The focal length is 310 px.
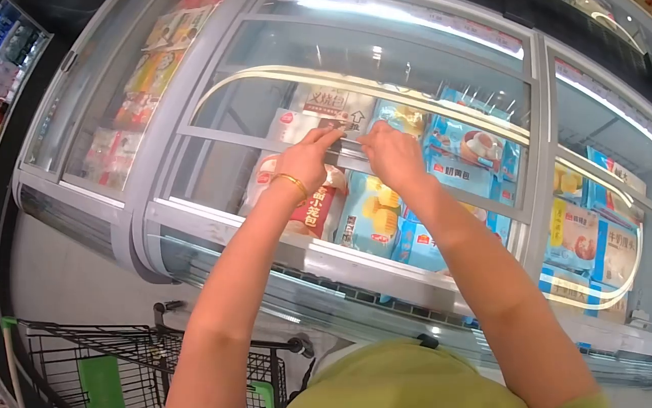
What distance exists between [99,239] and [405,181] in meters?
0.713

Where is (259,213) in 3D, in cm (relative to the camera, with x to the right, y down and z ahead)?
(-8.1, 1.0, 37.4)

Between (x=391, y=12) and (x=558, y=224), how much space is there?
0.764 m

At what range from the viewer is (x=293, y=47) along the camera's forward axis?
90.0 centimetres

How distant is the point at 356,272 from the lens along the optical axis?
48.0 cm

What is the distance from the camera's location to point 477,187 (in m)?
0.784

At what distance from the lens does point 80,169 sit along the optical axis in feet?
3.434

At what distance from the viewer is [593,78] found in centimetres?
55.0

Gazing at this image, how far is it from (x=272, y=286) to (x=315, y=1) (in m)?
0.702

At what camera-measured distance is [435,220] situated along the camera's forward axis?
34.0cm

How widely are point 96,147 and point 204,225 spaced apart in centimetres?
99.7

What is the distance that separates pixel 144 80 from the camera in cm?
118.2

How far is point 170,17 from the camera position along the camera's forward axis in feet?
3.968

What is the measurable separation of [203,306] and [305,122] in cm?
62.9

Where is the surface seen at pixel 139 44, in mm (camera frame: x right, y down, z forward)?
(-941, -828, 1207)

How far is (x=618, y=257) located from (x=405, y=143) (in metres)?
0.951

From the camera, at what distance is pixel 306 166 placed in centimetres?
42.6

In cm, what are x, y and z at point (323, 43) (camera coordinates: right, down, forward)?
(-1.9, -57.7, 101.2)
